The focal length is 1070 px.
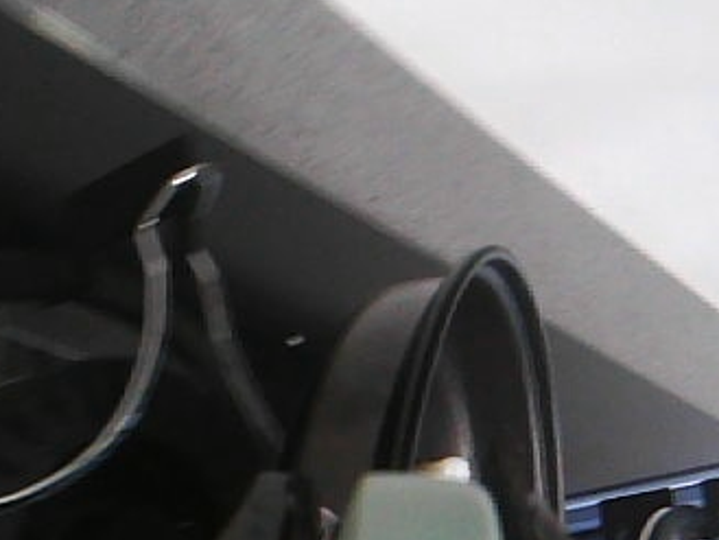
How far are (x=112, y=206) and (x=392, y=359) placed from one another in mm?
134

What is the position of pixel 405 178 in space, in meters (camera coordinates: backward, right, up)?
(-0.506, 0.022, 0.043)

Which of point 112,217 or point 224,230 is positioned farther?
point 224,230

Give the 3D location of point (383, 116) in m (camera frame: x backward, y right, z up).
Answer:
(-0.506, 0.011, 0.072)

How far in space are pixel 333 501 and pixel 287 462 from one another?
0.025 metres

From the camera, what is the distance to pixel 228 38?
16.88 inches

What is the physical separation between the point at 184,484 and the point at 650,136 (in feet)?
1.316

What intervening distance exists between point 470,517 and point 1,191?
0.813 feet

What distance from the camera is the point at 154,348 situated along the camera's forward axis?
254 mm

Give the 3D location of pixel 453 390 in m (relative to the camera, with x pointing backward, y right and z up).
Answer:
(-0.238, 0.021, -0.027)

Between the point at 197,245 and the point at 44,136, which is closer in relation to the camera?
the point at 197,245

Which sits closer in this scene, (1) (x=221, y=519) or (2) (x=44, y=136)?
(1) (x=221, y=519)

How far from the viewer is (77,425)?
267 mm

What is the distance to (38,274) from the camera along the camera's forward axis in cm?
30.0

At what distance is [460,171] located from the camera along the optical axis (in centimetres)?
55.5

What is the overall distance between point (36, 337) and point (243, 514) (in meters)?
0.200

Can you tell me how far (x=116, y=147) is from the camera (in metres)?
0.361

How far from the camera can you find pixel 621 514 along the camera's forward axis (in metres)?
0.585

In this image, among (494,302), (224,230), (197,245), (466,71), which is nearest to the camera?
(494,302)

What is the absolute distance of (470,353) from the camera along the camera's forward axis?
0.237 meters

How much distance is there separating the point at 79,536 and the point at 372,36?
32.1cm

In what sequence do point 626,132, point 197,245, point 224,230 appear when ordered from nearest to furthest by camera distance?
1. point 197,245
2. point 224,230
3. point 626,132

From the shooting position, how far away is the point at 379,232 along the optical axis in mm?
473
